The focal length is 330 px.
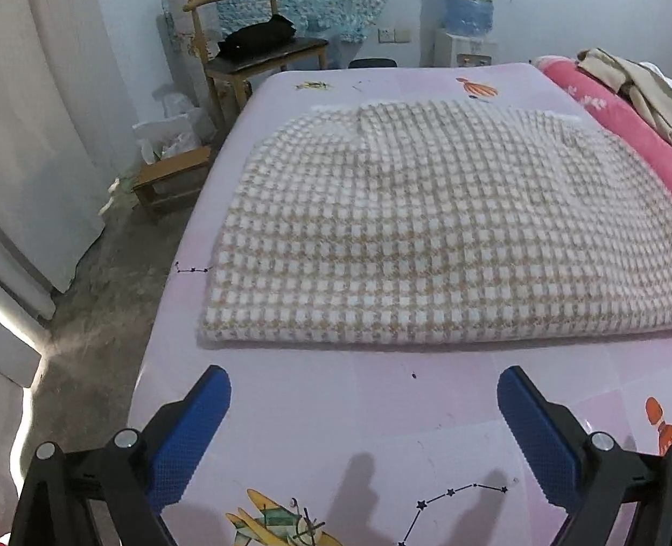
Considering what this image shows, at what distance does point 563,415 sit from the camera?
68 mm

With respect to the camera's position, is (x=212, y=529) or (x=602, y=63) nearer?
(x=212, y=529)

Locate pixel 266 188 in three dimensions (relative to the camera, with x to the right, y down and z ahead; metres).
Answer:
(-0.058, -0.070, 0.267)

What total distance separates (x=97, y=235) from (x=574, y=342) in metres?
1.452

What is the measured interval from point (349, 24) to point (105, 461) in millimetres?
1825

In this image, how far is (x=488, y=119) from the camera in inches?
10.75

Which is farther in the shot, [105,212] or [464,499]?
[105,212]

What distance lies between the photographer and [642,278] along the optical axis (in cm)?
19.2

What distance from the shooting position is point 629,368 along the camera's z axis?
0.565 ft

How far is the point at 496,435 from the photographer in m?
0.168

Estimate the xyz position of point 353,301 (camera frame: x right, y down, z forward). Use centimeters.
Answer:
(1.2, 1.9, 22.5)

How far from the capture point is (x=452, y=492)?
15.1 centimetres

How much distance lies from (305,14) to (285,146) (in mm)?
1538

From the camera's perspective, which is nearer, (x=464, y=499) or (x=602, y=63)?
(x=464, y=499)

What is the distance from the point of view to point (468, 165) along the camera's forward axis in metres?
0.245

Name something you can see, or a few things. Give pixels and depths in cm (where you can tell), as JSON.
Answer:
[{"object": "wooden chair", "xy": [288, 51], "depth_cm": 95.8}, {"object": "curtain", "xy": [10, 133]}, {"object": "concrete floor", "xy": [107, 284], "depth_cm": 93.7}, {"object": "water dispenser", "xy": [468, 14]}, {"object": "beige-and-white checked garment", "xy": [446, 235], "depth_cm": 22.1}, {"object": "pink patterned table", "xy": [360, 429], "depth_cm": 18.4}]

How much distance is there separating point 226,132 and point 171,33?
2.258ft

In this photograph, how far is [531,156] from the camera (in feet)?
0.794
